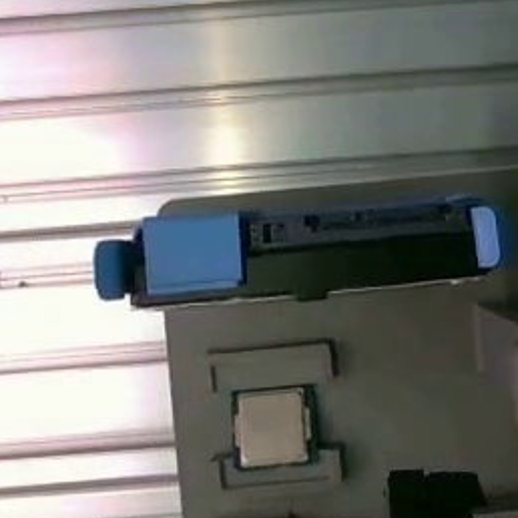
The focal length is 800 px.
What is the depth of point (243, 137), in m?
0.381
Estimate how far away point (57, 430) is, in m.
0.373
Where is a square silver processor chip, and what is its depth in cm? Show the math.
Location: (272, 418)
Endpoints: (267, 390), (275, 464)
Apparent span = sqrt((275 - 267)^2 + (464 - 390)^2) = 74 px
Actual span ≈ 3.2 cm
Distance = focal length * actual span / apparent span = 800 * 3.2 / 74 = 34.6 cm
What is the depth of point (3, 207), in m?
0.377
